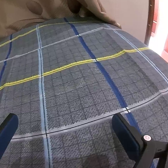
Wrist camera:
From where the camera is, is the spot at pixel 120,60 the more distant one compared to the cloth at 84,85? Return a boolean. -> true
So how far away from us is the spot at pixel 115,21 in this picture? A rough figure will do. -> around 336mm
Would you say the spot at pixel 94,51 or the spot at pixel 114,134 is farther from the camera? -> the spot at pixel 94,51
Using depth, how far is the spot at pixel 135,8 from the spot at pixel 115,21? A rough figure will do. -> around 293mm
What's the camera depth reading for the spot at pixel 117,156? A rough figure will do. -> around 95mm
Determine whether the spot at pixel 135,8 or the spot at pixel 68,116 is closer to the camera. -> the spot at pixel 68,116
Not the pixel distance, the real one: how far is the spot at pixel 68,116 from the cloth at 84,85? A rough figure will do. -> around 52mm
